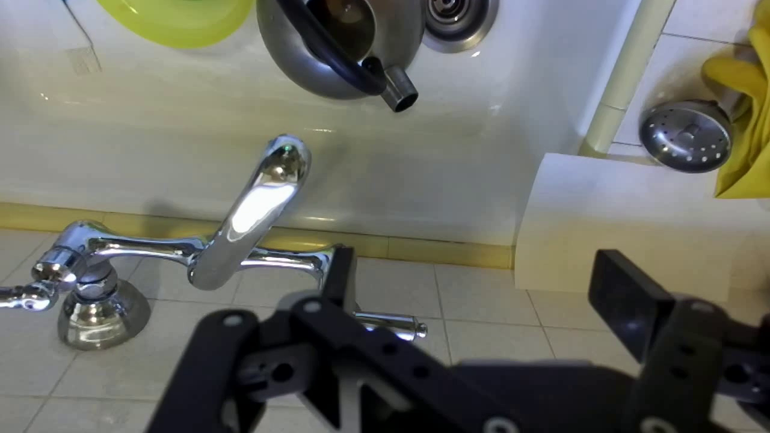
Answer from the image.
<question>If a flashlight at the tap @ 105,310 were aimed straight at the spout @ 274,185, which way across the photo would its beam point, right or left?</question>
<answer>right</answer>
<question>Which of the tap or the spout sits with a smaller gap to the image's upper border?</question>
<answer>the spout</answer>
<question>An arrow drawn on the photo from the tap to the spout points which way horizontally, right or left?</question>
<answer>right</answer>
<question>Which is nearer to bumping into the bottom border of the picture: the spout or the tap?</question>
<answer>the tap</answer>
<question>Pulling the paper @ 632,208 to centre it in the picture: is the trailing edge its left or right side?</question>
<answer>right</answer>
